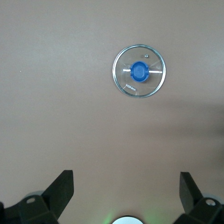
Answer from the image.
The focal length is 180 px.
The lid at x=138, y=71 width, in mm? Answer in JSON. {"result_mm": 172}
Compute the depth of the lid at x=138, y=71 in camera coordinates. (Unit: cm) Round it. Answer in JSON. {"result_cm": 55}
